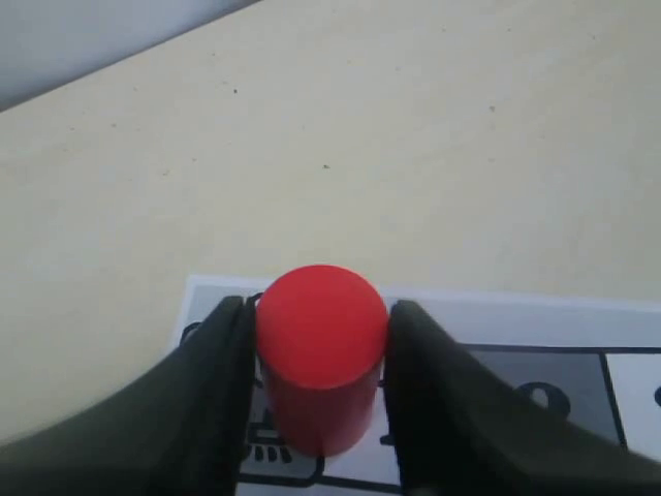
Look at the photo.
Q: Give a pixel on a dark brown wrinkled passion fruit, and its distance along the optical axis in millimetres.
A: dark brown wrinkled passion fruit not found
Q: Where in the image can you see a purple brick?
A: no purple brick in view
Q: How far apart, point to point, are the printed board at [579, 319] and point [576, 121] in millimetres?
A: about 107 millimetres
